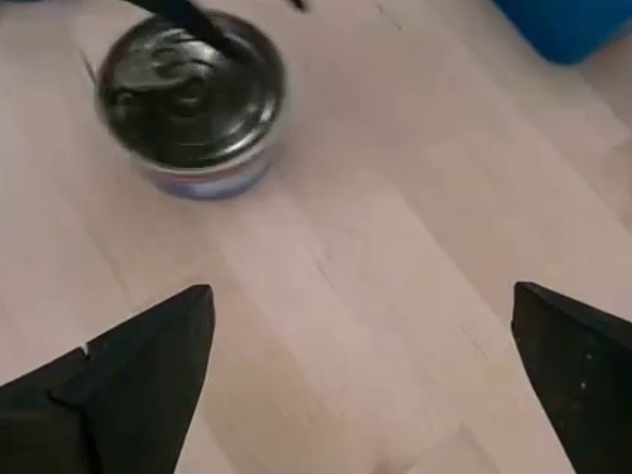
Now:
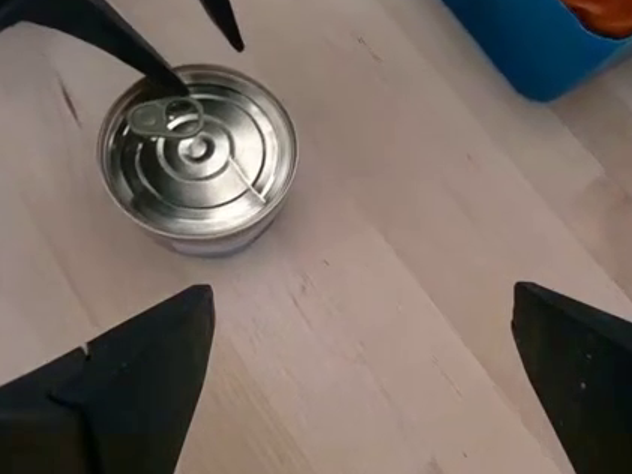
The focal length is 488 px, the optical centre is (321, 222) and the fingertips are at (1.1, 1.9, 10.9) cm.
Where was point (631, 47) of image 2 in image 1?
out of view
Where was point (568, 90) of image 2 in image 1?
[594, 51]
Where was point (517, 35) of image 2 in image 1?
out of view
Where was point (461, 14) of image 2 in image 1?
out of view
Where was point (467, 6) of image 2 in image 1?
out of view
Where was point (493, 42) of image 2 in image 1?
[517, 6]
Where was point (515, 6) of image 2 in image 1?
out of view
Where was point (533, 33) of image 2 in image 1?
out of view
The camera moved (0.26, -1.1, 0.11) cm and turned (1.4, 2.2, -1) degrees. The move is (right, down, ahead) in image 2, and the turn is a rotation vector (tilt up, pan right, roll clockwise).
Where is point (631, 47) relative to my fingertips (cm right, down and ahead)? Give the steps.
Same point in image 1: out of view, so can't triangulate
Depth ≈ 26.5 cm
Right of the camera ≈ 17.0 cm
Down from the camera ≈ -9.7 cm
Offset = (right, down, depth) − fingertips = (17.0, -9.7, 26.5) − (1.1, 1.9, 10.9) = (15.9, -11.6, 15.6) cm
If I closed now, would that point be between the fingertips? no
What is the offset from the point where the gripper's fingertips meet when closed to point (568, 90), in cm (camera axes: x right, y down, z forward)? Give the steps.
Same point in image 1: (594, 51)
Lens distortion: small
With the camera's turn undone = (594, 51) rotated by (-1.4, -2.2, 1) degrees = (571, 72)
Parallax in y = 72 − 90 = -18 px
Pixels from centre = 72 − 222 = -150 px
Depth = (focal length × move down − pixels from centre × move ahead) ÷ parallax = (488 × (-1.1) − (-150) × 0.11) ÷ (-18) = (-536.8 − (-16.5)) ÷ (-18) = -520.3 ÷ (-18) = 28.9 cm
Right of the camera = (x − centre x) × depth ÷ focal length = (568 − 321) × 28.9 ÷ 488 = 14.6 cm
Down from the camera = (y − centre y) × depth ÷ focal length = (90 − 222) × 28.9 ÷ 488 = -7.8 cm
Offset = (right, down, depth) − fingertips = (14.6, -7.8, 28.9) − (1.1, 1.9, 10.9) = (13.5, -9.7, 18.0) cm
If I closed now, would that point be between the fingertips? no
